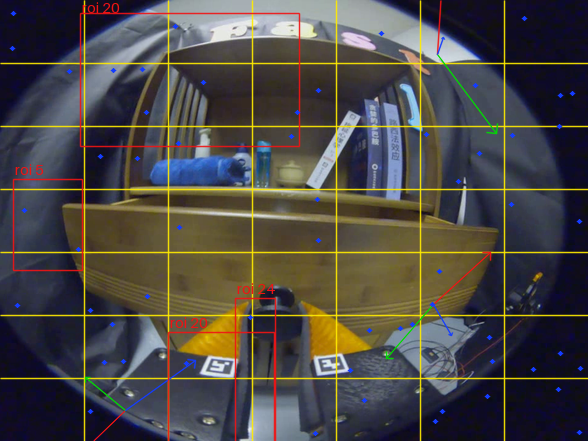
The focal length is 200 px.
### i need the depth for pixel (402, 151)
roughly 377 millimeters

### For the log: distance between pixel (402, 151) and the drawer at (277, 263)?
roughly 407 millimeters

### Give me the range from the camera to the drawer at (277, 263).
roughly 142 millimeters

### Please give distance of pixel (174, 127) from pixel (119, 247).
roughly 379 millimeters

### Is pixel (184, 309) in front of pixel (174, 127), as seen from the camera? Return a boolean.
true

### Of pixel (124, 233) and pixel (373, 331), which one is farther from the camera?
pixel (373, 331)

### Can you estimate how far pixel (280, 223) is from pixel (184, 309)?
roughly 123 millimeters

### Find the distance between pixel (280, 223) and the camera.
roughly 137 millimeters

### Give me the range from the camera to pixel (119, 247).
roughly 130 millimeters

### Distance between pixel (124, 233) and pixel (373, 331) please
roughly 261 millimeters

